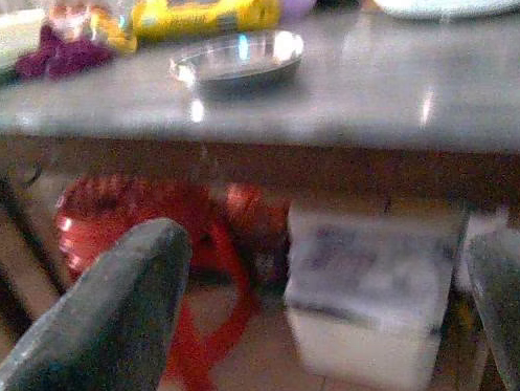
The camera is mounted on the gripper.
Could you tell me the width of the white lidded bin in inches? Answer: 12.4
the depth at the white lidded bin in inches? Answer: 32.0
